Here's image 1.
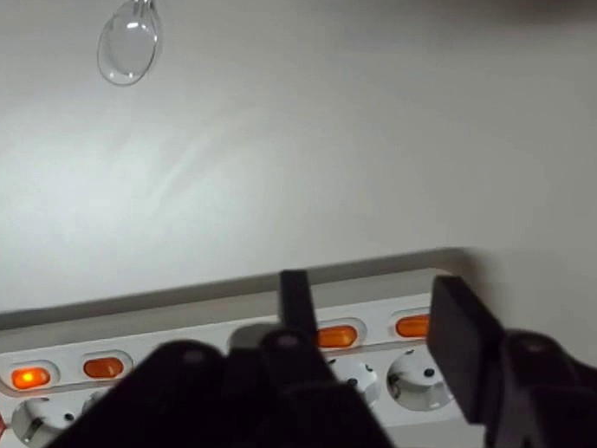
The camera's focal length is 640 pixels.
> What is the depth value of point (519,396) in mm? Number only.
110
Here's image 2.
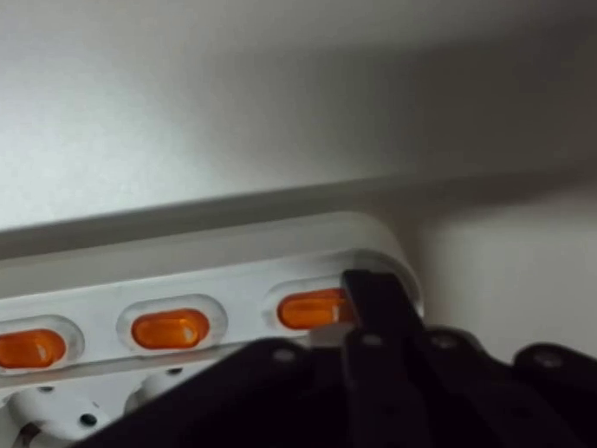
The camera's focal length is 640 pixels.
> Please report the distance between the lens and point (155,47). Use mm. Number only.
179
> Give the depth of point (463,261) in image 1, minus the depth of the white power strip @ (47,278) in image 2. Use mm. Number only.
172
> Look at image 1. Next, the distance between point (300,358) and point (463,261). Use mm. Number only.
244
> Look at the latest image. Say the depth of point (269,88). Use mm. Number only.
186
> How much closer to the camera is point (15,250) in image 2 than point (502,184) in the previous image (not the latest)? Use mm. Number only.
135
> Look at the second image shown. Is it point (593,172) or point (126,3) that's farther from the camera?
point (593,172)
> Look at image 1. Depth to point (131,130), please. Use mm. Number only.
320
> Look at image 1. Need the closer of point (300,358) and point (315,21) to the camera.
point (300,358)
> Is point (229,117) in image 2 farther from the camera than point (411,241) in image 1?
No
